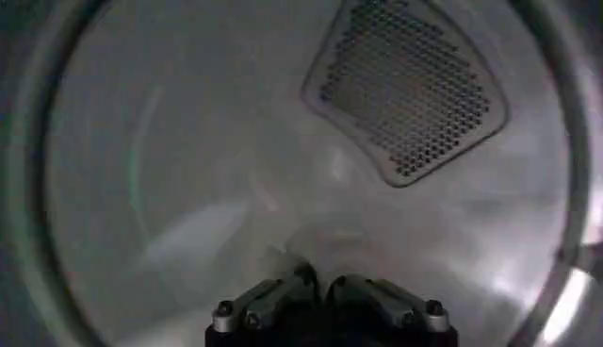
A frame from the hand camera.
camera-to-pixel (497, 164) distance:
5.8 inches
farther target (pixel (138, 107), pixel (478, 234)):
pixel (138, 107)
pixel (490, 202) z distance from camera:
5.8 inches
